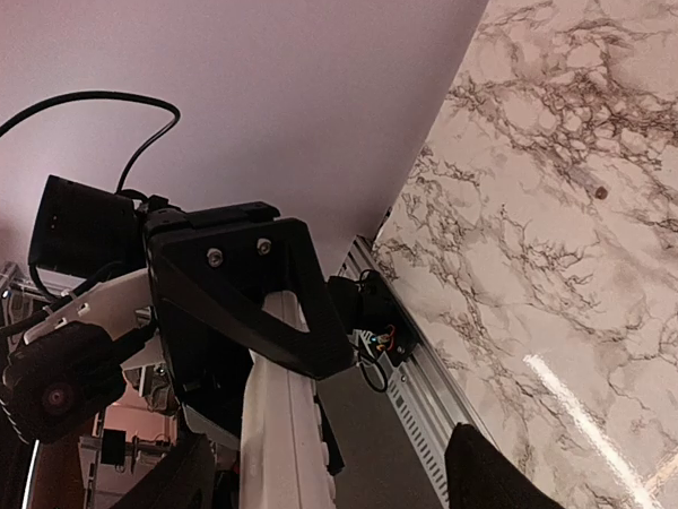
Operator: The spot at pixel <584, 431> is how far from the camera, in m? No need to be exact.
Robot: 0.31 m.
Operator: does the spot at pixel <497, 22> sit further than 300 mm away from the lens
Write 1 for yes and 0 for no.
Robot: 1
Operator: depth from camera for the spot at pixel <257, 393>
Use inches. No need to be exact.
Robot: 4 in.
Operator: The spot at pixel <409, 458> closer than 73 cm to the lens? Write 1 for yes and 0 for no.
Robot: 1
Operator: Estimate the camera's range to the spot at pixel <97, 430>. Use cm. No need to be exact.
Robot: 299 cm.
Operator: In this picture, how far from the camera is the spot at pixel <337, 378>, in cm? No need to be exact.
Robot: 78 cm.
